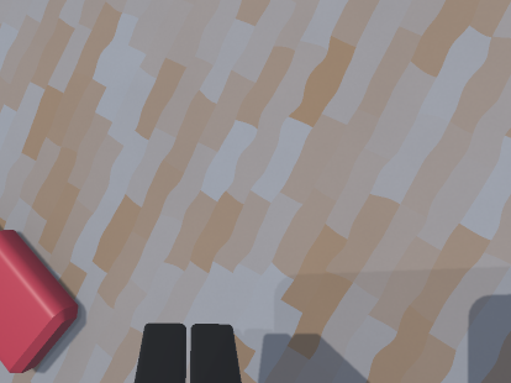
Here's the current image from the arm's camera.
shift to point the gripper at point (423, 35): right by 6.7 cm and up by 7.5 cm
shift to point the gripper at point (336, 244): right by 4.4 cm and up by 1.4 cm
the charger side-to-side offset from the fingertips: left by 6.3 cm
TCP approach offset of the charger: 6.8 cm
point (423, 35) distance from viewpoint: 16.1 cm
